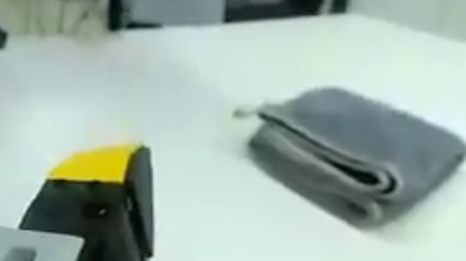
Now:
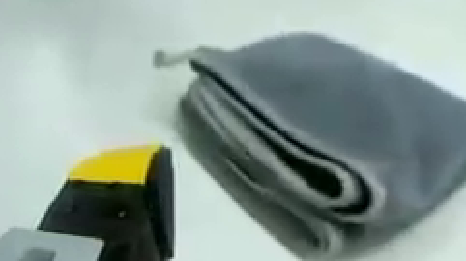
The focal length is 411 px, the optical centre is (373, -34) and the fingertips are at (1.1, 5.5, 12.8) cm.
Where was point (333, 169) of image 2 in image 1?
[372, 170]
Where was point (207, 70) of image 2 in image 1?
[272, 118]
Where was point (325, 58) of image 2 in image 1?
[346, 104]
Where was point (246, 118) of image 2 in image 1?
[307, 146]
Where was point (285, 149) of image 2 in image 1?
[338, 162]
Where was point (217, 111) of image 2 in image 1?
[286, 143]
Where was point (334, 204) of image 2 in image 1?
[375, 189]
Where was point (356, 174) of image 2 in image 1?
[386, 172]
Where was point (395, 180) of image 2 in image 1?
[407, 174]
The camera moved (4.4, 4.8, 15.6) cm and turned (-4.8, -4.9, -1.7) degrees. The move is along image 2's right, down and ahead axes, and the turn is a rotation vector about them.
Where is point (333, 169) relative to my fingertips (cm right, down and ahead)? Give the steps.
Same point in image 1: (372, 170)
Lens distortion: significant, but it mostly cancels in the depth
Without the rotation = (372, 170) rotated by (4.8, 4.9, 1.7) degrees = (401, 130)
Disparity in x = 401 - 333 = 68 px
Pixels from centre = 401 - 373 = 28 px
Depth = (focal length · move right - pixels from centre · move ahead) / disparity = (411 · 4.4 - 28 · 15.6) / 68 = (1808.4 - 436.8) / 68 = 1371.6 / 68 = 20.2 cm
Right of the camera ≈ -2.1 cm
Down from the camera ≈ 11.0 cm
Offset = (right, down, depth) - fingertips = (-2.1, 11.0, 20.2) - (1.1, 5.5, 12.8) = (-3.2, 5.5, 7.4) cm
Between the fingers? no
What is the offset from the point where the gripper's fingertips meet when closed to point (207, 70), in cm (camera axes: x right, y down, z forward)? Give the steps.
Same point in image 1: (272, 118)
Lens distortion: significant, but it mostly cancels in the depth
Without the rotation = (272, 118) rotated by (4.8, 4.9, 1.7) degrees = (307, 75)
Disparity in x = 307 - 207 = 100 px
Pixels from centre = 307 - 373 = -66 px
Depth = (focal length · move right - pixels from centre · move ahead) / disparity = (411 · 4.4 - (-66) · 15.6) / 100 = (1808.4 - (-1029.6)) / 100 = 2838 / 100 = 28.4 cm
Right of the camera ≈ -12.4 cm
Down from the camera ≈ 7.8 cm
Offset = (right, down, depth) - fingertips = (-12.4, 7.8, 28.4) - (1.1, 5.5, 12.8) = (-13.5, 2.3, 15.6) cm
Between the fingers? no
